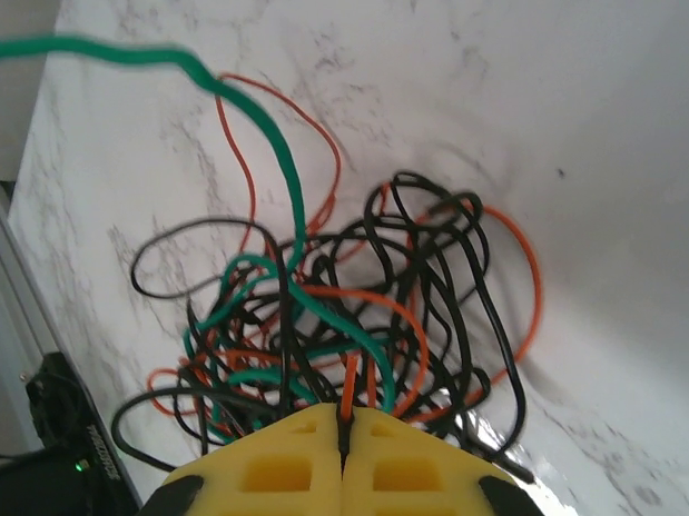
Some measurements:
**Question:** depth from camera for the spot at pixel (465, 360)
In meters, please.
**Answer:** 0.136 m

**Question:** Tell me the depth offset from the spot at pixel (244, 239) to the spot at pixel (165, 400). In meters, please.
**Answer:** 0.044 m

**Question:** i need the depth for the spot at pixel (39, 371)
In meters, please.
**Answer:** 0.324 m

